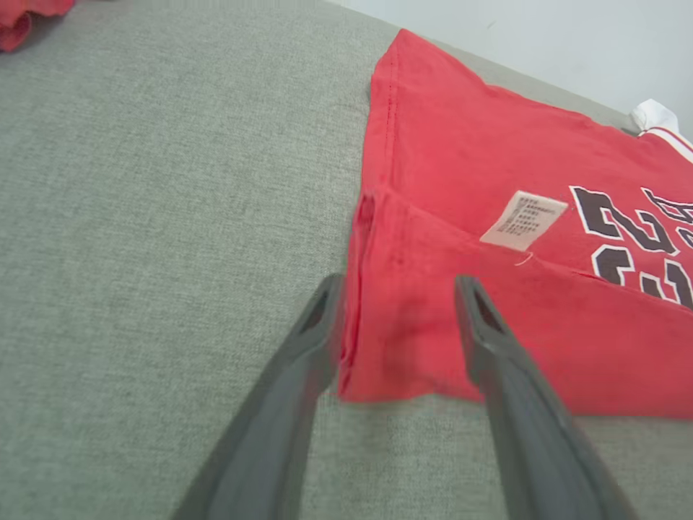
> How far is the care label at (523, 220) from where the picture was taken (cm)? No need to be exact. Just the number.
14
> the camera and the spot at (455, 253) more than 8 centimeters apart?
yes
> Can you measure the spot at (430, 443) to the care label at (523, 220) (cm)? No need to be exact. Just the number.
10
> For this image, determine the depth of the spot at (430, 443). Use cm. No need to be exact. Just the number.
12
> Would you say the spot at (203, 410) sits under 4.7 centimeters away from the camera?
no
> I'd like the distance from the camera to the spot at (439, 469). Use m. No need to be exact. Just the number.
0.12
